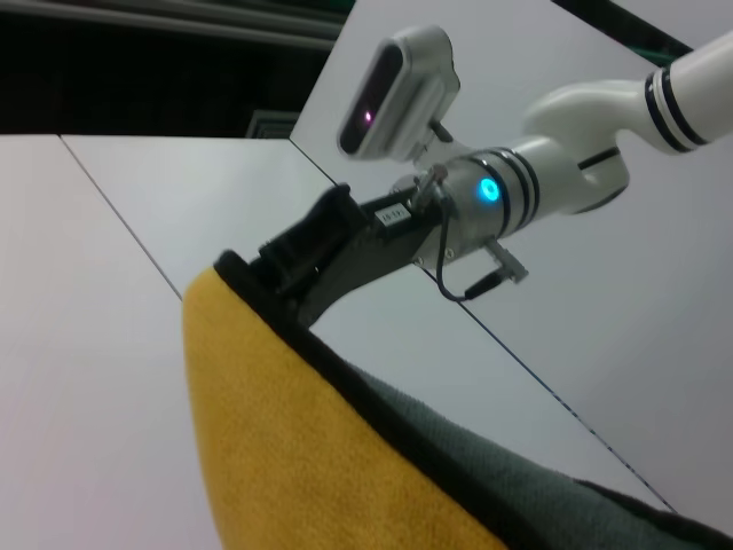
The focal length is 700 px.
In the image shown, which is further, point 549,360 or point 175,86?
point 175,86

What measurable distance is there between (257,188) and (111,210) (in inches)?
8.48

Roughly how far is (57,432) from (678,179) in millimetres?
628

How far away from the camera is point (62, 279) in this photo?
63.3cm

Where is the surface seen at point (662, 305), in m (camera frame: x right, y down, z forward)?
(0.324, 0.029, 0.752)

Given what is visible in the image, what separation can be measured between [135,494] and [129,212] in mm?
366

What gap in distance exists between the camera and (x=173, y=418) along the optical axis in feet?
1.834

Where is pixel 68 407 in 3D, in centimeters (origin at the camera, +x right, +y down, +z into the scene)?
(-21.7, 9.7, 52.6)

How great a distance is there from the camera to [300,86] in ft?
7.745

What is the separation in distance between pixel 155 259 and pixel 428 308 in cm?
32.8

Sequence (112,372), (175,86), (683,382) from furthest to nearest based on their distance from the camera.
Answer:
(175,86)
(683,382)
(112,372)

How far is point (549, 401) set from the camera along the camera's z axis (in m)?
0.815

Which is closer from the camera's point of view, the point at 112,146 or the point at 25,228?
the point at 25,228

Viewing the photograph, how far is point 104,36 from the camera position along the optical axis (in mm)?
1758

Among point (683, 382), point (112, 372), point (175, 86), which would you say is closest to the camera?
point (112, 372)

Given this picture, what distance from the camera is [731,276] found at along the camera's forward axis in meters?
0.712

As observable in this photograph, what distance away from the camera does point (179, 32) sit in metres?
1.868

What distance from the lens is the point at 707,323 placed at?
72.8 centimetres

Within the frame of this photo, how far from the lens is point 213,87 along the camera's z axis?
215.0 centimetres

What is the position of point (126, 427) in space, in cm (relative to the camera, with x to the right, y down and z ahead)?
(-17.6, 11.4, 53.4)

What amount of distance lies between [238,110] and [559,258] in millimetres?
1714

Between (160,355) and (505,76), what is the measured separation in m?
0.510
